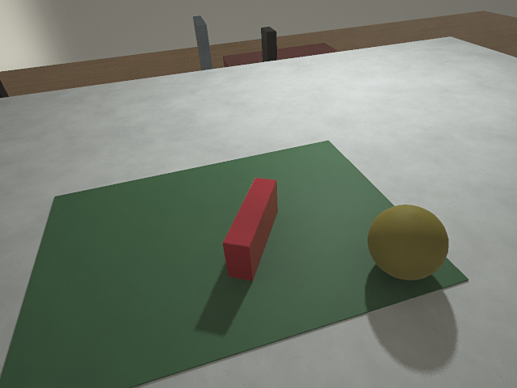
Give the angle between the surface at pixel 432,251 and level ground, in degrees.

62°

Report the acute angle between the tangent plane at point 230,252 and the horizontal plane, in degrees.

90°

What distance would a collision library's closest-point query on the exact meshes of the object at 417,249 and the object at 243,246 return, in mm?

99 mm

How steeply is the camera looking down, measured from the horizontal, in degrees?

37°

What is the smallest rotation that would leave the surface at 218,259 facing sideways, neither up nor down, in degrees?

90°

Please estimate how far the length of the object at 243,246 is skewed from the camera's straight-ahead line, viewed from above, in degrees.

18°

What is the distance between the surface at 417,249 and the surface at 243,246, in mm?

142 mm

